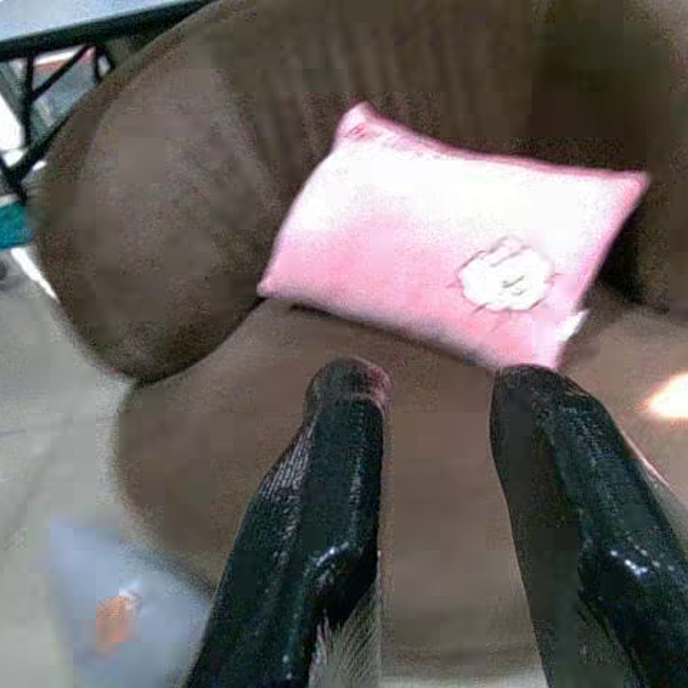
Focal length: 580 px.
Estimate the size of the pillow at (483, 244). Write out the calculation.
Actual size ≈ 35.9 cm
Endpoints: (302, 188), (593, 278)
Apparent size = √((593 - 302)² + (278 - 188)²) = 305 px
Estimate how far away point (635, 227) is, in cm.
63.7
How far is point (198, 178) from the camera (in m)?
0.74
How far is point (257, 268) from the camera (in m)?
0.81
